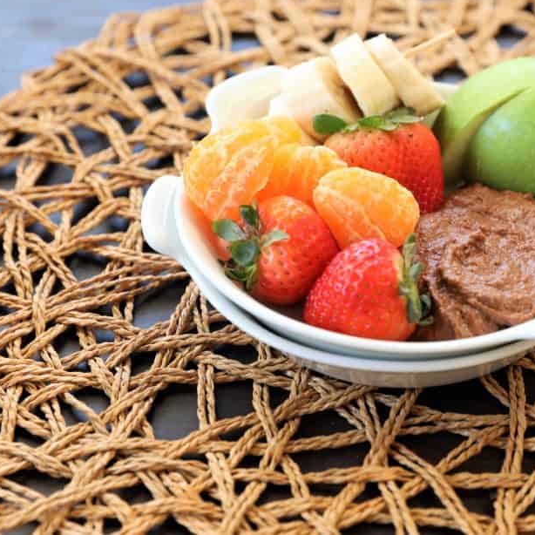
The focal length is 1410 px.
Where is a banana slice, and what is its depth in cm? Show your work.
Pixel: (315, 93)
Edges: (283, 78), (360, 115)
Apparent span = sqrt((360 - 283)**2 + (115 - 78)**2) = 85 px
Actual span ~ 3.3 cm
Depth = focal length * actual span / apparent span = 1410 * 3.3 / 85 = 54.7 cm
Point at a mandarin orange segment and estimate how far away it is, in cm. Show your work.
Pixel: (226, 158)
Edges: (187, 197), (290, 118)
Apparent span = sqrt((290 - 187)**2 + (197 - 118)**2) = 130 px
Actual span ~ 4.6 cm
Depth = focal length * actual span / apparent span = 1410 * 4.6 / 130 = 49.9 cm
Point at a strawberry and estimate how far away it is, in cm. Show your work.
Pixel: (390, 151)
Edges: (314, 116), (443, 179)
Apparent span = sqrt((443 - 314)**2 + (179 - 116)**2) = 144 px
Actual span ~ 5.4 cm
Depth = focal length * actual span / apparent span = 1410 * 5.4 / 144 = 52.9 cm
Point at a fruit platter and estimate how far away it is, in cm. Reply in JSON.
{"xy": [406, 213], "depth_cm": 50.2}
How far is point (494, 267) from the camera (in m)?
0.513
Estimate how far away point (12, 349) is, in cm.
51.4
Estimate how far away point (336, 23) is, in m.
0.703
